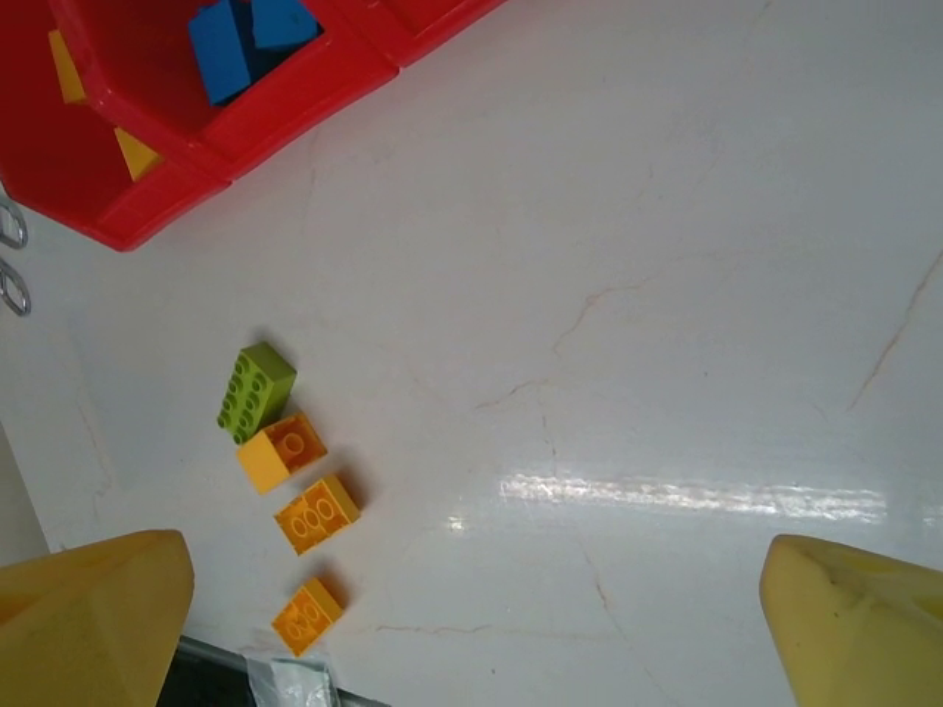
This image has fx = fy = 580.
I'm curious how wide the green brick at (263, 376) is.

~37 millimeters

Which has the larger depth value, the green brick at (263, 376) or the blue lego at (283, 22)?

The green brick

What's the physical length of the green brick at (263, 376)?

~65 millimeters

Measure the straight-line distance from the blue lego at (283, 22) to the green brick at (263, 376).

~186 millimeters

